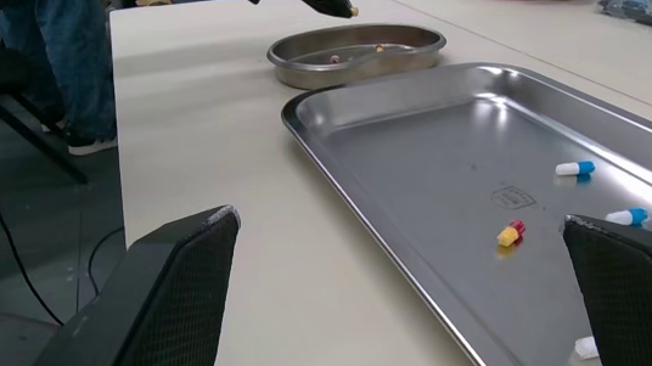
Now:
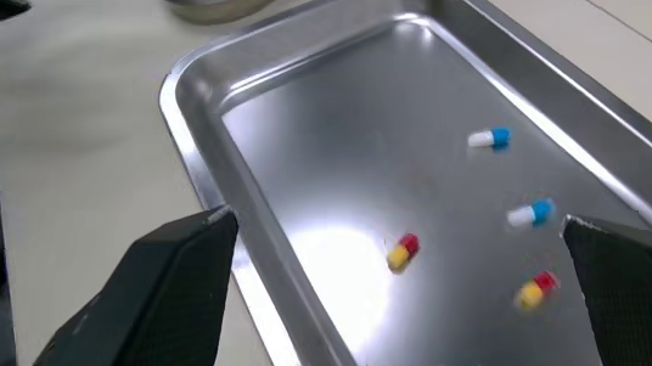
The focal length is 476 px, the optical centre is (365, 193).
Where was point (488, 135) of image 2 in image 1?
[574, 165]
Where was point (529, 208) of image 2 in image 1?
[626, 212]
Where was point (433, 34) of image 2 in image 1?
[509, 107]
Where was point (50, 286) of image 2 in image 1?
hidden
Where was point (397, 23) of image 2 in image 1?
[477, 99]
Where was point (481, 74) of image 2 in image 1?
[554, 133]
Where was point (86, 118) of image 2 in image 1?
[201, 137]
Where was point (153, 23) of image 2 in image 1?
[262, 88]
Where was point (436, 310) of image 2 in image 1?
[548, 280]
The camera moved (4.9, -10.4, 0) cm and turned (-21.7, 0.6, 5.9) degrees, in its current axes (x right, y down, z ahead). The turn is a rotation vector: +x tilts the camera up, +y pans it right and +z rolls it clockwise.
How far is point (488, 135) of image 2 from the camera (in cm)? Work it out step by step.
In image 1: (574, 165)
Lens distortion: small
Corrected for the turn = (574, 165) rotated by (21.7, -0.6, -5.9) degrees = (577, -53)
Parallax in y = -53 − 135 = -188 px
Pixels from centre = -53 − 193 = -246 px
Depth = (focal length × move down − pixels from centre × move ahead) / parallax = (476 × (-10.4) − (-246) × 0) / (-188) = (-4950.4 − 0) / (-188) = -4950.4 / (-188) = 26.3 cm
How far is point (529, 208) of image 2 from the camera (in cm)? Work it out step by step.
In image 1: (626, 212)
Lens distortion: small
Corrected for the turn = (626, 212) rotated by (21.7, -0.6, -5.9) degrees = (629, -4)
Parallax in y = -4 − 208 = -212 px
Pixels from centre = -4 − 193 = -197 px
Depth = (focal length × move down − pixels from centre × move ahead) / parallax = (476 × (-10.4) − (-197) × 0) / (-212) = (-4950.4 − 0) / (-212) = -4950.4 / (-212) = 23.4 cm
